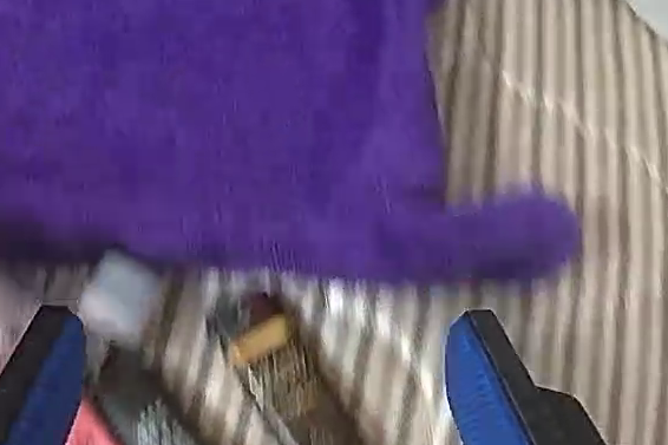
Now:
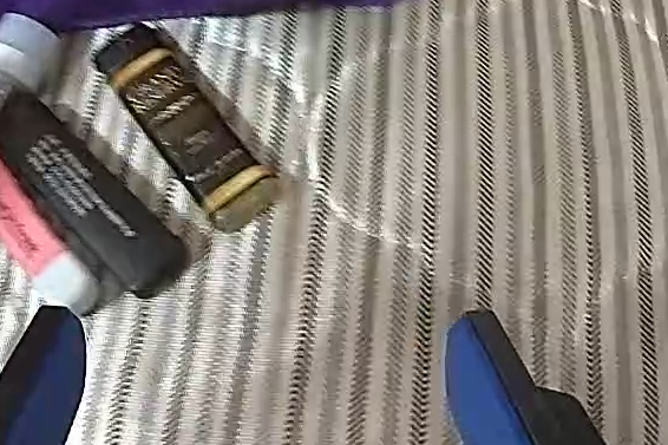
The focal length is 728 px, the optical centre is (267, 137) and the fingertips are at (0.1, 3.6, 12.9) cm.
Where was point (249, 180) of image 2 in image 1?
out of view
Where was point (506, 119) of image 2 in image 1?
[634, 419]
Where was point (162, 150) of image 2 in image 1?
[278, 432]
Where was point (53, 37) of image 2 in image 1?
[157, 279]
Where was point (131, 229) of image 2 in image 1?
out of view
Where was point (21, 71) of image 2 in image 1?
[124, 322]
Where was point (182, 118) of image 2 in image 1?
[305, 410]
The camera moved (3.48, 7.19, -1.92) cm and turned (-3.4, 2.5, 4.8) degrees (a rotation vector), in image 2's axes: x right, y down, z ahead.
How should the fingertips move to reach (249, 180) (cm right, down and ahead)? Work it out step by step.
Match in image 1: out of view, so can't triangulate
Depth by eye: about 20.9 cm
Right of the camera = (x - centre x) * depth / focal length = (249 - 267) * 20.9 / 728 = -0.5 cm
Down from the camera = (y - centre y) * depth / focal length = (180 - 137) * 20.9 / 728 = 1.2 cm
Offset = (right, down, depth) - fingertips = (-0.5, 1.2, 20.9) - (0.1, 3.6, 12.9) = (-0.6, -2.4, 8.0) cm
Between the fingers? no
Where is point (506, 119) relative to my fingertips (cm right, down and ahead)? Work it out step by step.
Match in image 1: (634, 419)
Lens distortion: too large to triangulate
Depth by eye: about 21.4 cm
Right of the camera: about 7.3 cm
Down from the camera: about -0.5 cm
Offset = (right, down, depth) - fingertips = (7.3, -0.5, 21.4) - (0.1, 3.6, 12.9) = (7.2, -4.1, 8.5) cm
Between the fingers? no
